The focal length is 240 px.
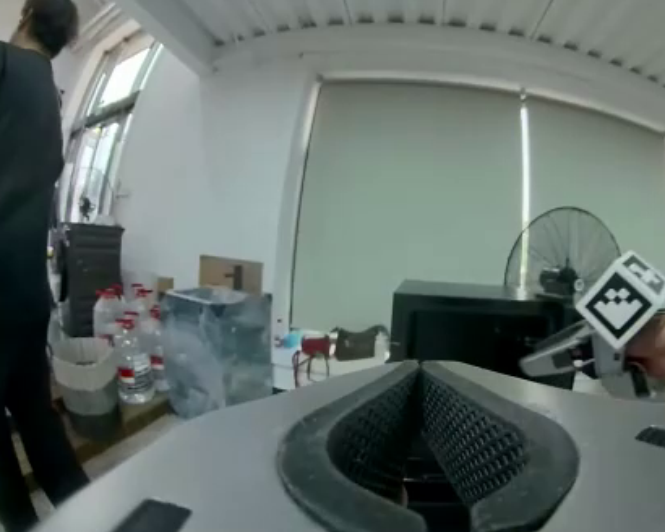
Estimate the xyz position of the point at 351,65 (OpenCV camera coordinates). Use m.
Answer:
(0.042, -1.611, 1.664)

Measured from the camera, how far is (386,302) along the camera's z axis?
5.925ft

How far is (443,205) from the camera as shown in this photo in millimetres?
1627

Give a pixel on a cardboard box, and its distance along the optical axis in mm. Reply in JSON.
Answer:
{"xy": [231, 271], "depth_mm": 1896}

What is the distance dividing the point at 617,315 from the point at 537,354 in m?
0.138

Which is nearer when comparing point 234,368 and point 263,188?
point 234,368

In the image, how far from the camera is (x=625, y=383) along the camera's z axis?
12.8 cm

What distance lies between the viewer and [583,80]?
96.4cm

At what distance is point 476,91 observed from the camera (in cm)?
147.2

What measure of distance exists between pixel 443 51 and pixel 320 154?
51.08 inches

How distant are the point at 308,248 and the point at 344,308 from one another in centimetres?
54.4

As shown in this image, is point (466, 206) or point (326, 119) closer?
point (466, 206)

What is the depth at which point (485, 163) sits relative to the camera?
4.894 feet

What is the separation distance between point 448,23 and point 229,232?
2.397 metres

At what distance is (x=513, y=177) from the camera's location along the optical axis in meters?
1.421

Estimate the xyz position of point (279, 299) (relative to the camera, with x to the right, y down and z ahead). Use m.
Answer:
(-0.396, 0.248, 1.923)

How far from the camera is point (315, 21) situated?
158.0 cm
